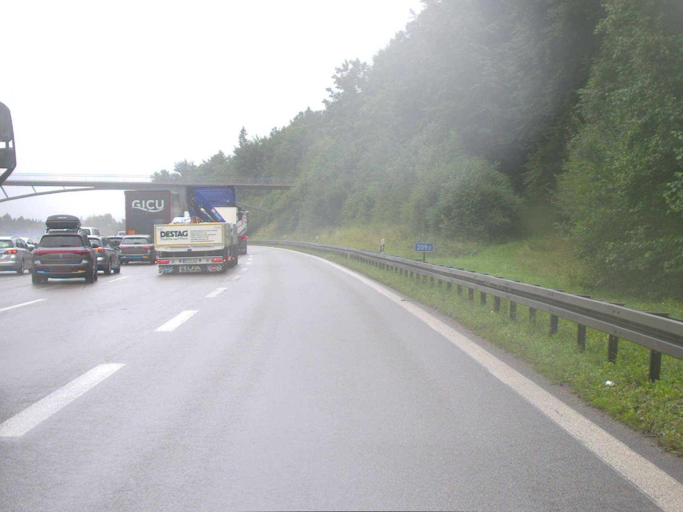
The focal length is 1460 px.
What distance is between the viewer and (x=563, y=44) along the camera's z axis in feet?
227

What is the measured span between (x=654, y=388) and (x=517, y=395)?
4.35 ft

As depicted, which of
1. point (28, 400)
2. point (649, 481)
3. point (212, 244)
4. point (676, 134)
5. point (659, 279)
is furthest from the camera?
point (212, 244)

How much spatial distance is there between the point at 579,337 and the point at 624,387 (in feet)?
20.2

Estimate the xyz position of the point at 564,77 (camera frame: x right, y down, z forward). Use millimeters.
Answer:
(11398, -9064, 74676)

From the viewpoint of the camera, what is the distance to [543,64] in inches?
3113

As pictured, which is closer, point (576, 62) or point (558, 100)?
point (576, 62)

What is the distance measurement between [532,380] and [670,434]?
15.0 ft

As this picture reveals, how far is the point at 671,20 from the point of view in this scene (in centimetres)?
3290

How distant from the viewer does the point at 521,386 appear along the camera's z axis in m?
14.6

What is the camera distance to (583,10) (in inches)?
2509

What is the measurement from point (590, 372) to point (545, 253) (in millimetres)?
53612

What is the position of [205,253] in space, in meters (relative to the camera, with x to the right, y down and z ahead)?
(-5.10, -0.11, 54.76)

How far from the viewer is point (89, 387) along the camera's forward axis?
1439 centimetres

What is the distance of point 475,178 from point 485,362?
58849mm

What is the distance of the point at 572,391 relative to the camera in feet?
46.6

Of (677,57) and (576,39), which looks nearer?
(677,57)

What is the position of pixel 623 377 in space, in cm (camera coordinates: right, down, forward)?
(265, 113, 1370)

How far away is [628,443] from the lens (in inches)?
420

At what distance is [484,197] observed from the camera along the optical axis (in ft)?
246

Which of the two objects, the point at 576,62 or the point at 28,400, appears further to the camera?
the point at 576,62

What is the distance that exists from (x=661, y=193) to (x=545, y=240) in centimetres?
3827

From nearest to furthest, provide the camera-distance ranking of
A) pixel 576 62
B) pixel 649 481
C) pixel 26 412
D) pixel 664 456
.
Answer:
pixel 649 481 < pixel 664 456 < pixel 26 412 < pixel 576 62
